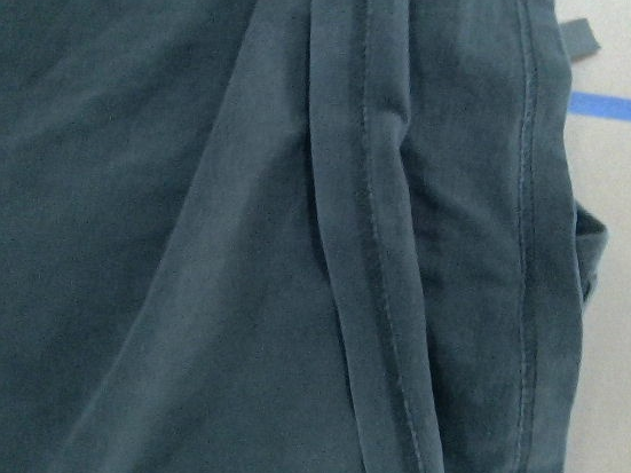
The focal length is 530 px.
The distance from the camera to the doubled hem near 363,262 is 20.3 centimeters.
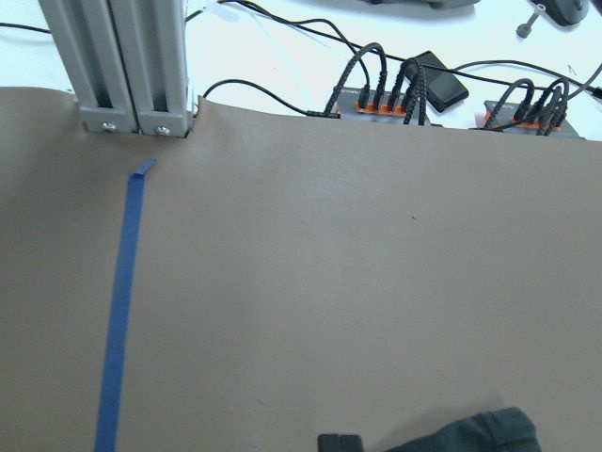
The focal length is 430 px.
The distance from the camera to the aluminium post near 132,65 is 24.3 centimeters.
